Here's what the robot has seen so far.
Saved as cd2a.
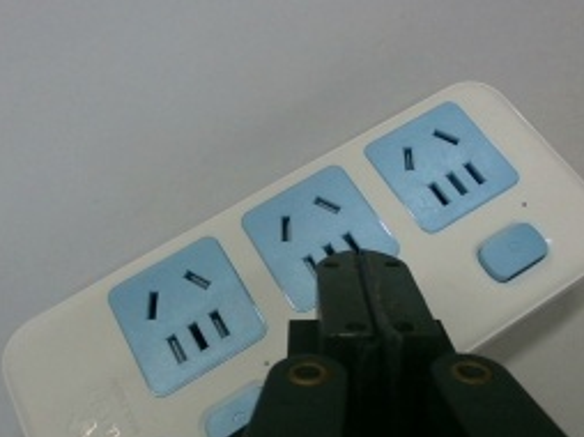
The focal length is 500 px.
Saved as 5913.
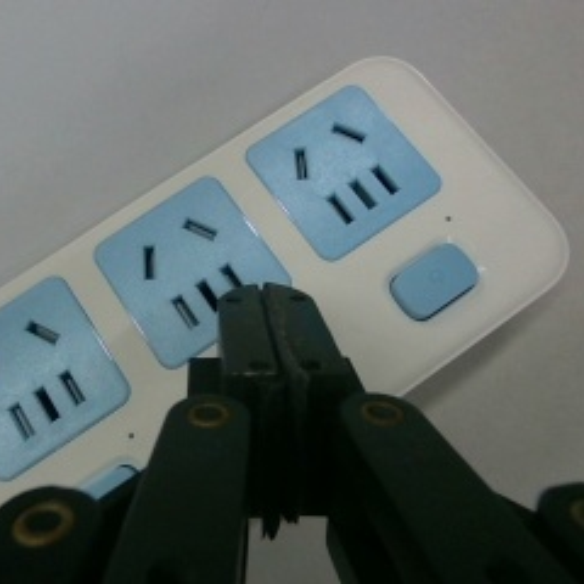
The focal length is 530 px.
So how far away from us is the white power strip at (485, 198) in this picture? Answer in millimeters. approximately 120 millimetres
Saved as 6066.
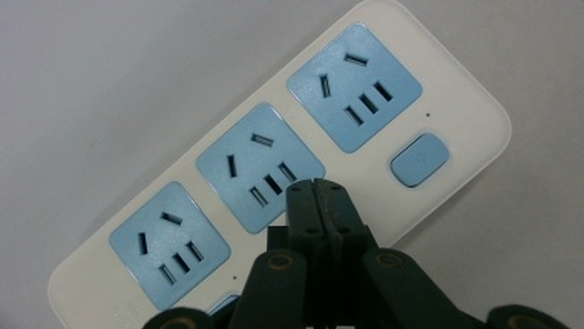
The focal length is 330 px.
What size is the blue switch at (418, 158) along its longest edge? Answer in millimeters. approximately 18 millimetres
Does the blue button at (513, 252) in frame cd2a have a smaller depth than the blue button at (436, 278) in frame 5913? no
